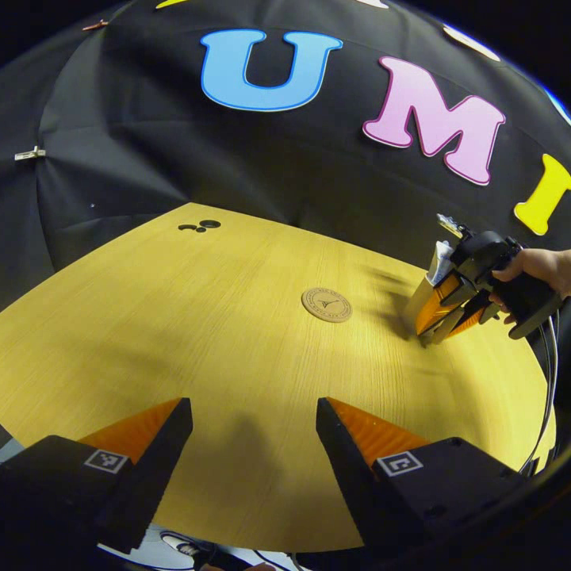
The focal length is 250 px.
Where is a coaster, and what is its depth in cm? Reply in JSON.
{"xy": [327, 304], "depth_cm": 40.8}
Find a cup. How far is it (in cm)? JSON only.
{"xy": [422, 292], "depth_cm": 35.4}
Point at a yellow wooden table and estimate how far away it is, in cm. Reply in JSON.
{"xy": [195, 341], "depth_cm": 29.6}
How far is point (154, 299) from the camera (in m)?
0.344
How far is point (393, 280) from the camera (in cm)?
53.9
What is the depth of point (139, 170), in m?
0.591
